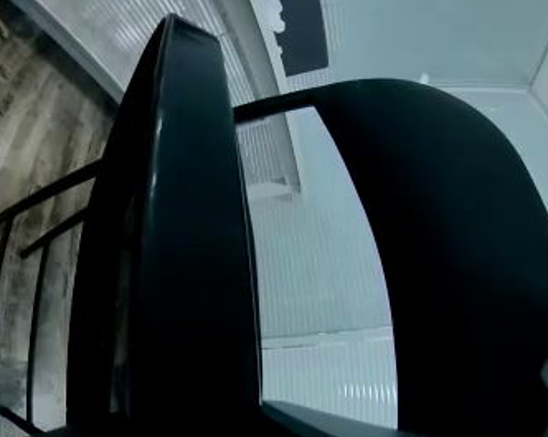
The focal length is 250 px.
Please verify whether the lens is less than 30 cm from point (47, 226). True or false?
false
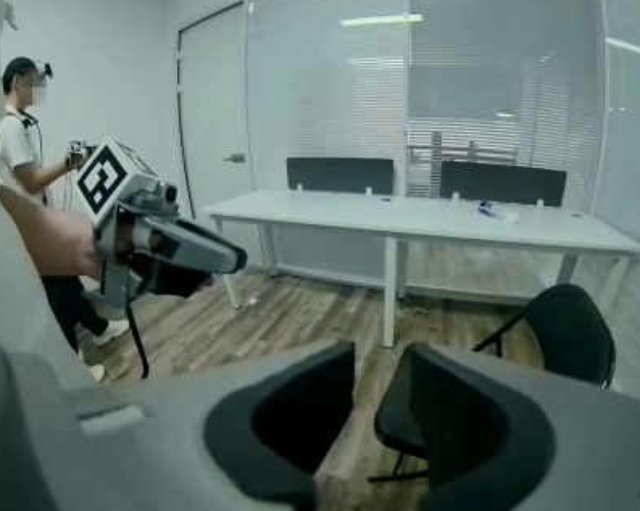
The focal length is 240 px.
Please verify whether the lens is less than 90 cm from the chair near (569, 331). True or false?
true
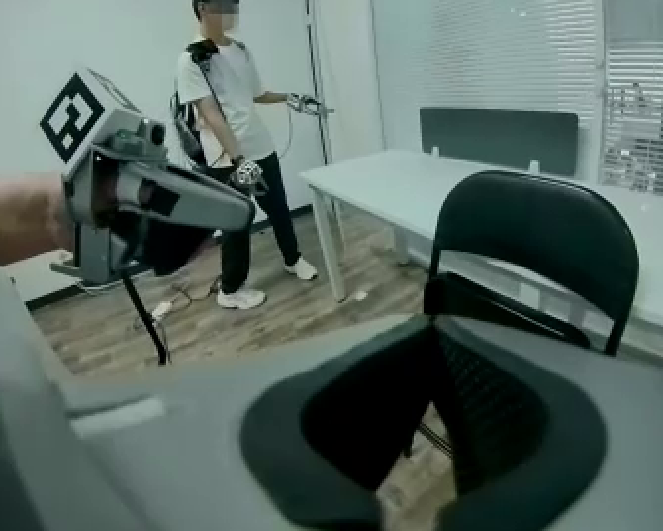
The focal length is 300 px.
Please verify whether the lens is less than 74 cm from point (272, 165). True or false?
false
